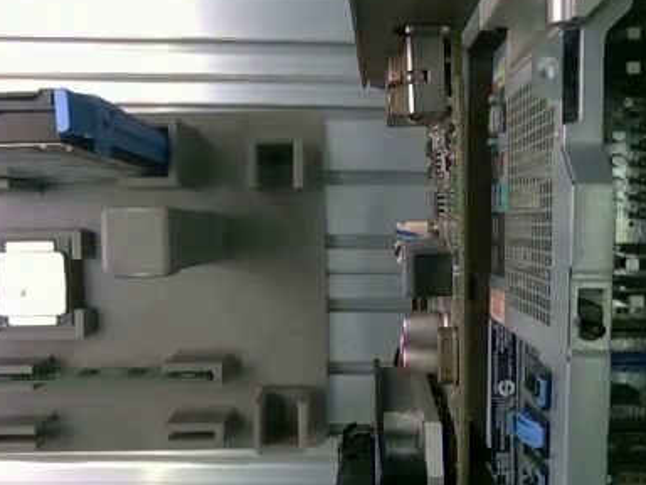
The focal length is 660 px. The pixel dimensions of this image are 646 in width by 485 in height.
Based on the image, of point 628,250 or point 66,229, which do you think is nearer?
point 628,250

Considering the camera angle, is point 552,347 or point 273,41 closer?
point 552,347

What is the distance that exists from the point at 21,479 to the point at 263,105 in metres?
0.279

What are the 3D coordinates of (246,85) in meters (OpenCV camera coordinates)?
(-0.046, -0.097, 0.416)

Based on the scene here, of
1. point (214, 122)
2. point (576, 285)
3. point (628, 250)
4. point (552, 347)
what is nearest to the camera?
point (576, 285)

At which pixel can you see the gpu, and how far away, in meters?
[419, 78], 0.119 meters

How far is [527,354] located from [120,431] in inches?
10.03

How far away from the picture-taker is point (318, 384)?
1.350ft

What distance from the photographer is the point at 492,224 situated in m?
0.385

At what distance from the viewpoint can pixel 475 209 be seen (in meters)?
0.391

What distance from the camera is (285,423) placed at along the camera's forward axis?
39.7 cm

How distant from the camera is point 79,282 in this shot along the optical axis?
415 millimetres

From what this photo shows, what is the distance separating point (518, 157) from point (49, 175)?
0.815 ft

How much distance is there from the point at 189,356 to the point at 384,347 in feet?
0.394

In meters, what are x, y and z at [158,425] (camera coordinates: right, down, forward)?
(-0.100, 0.112, 0.415)

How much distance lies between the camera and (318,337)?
1.347ft

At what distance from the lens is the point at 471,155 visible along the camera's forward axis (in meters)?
0.390

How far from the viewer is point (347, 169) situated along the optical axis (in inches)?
16.24
